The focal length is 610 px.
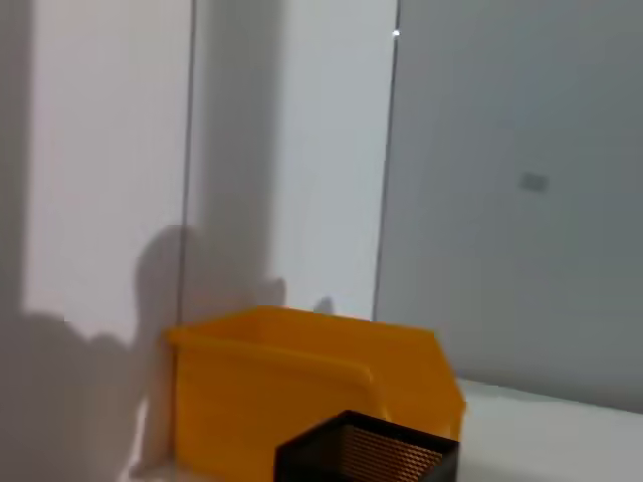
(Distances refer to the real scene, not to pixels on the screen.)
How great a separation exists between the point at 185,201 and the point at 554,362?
20.53 inches

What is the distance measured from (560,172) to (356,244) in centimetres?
26.8

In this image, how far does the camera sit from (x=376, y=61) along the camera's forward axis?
0.801 meters

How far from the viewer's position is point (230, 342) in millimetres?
472

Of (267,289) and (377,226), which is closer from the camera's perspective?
(267,289)

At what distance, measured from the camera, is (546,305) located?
0.779 m

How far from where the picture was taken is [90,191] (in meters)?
0.432

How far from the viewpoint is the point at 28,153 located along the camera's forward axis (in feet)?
1.270

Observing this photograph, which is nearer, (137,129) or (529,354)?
(137,129)

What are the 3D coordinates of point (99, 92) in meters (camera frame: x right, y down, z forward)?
(-0.149, -0.105, 0.429)

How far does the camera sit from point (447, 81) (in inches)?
32.53

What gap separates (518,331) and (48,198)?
0.604 meters

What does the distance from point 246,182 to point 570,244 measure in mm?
425

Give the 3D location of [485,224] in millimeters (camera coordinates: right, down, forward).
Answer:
(225, -25, 808)

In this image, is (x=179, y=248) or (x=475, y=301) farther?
(x=475, y=301)

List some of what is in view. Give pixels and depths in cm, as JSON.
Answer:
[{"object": "trash can", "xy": [302, 393], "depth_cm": 44.4}]

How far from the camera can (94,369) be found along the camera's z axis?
45.2 cm

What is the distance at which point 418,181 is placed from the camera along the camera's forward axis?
33.38 inches
